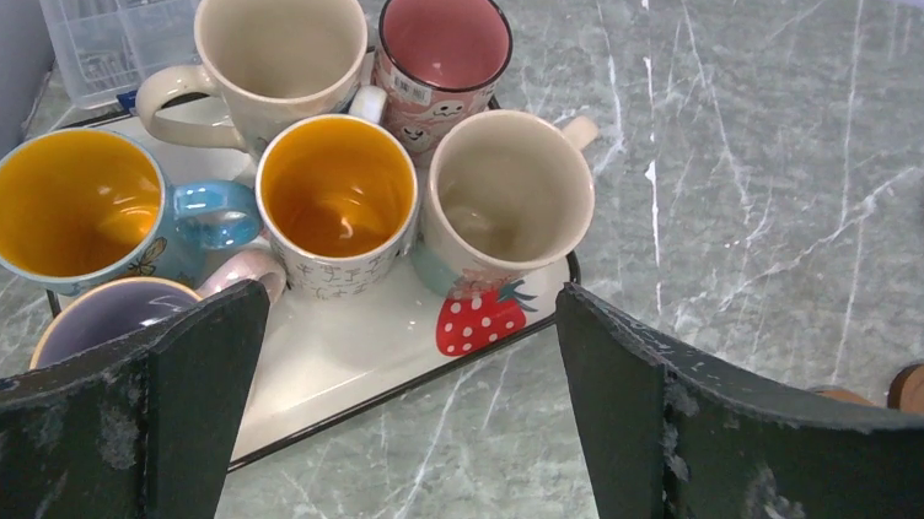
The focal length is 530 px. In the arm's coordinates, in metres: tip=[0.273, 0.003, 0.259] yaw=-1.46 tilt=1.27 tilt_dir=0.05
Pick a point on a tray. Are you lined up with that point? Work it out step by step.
Tray: pixel (334, 371)
Where the gripper would land if lowered vertically: (353, 375)
Error right in the image: about -0.014 m
Error up in the image: about 0.003 m
Image right, in the arm's axes = (cos(yaw), sin(yaw)) = (cos(-1.46), sin(-1.46)) = (0.111, -0.994)
Image up, in the arm's axes = (-sin(yaw), cos(yaw)) = (0.994, 0.111)
Move = error right * image right + error up * image up = -0.014 * (0.111, -0.994) + 0.003 * (0.994, 0.111) = (0.001, 0.014) m
New position = tip + move = (0.273, 0.003) + (0.001, 0.014) = (0.274, 0.017) m
Length of the move = sqrt(0.001^2 + 0.014^2) = 0.014 m
Lined up (within 0.02 m)? 0.014 < 0.02, so yes
